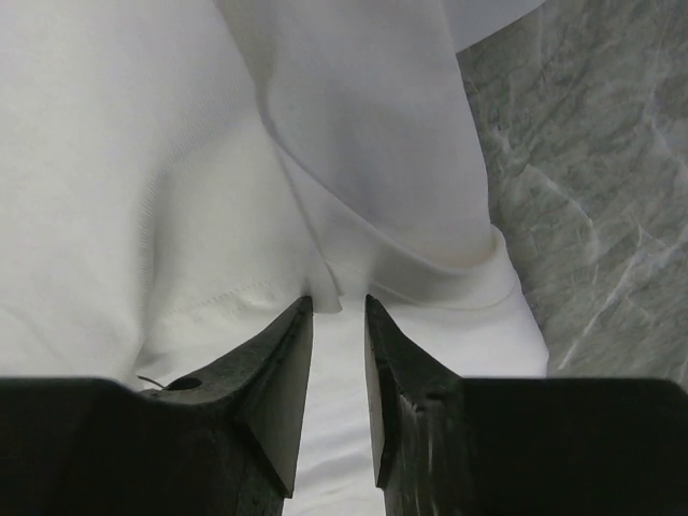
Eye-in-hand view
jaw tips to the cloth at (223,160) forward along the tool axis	0.5 in
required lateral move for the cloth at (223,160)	left
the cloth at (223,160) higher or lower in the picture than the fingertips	higher
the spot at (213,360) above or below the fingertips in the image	below
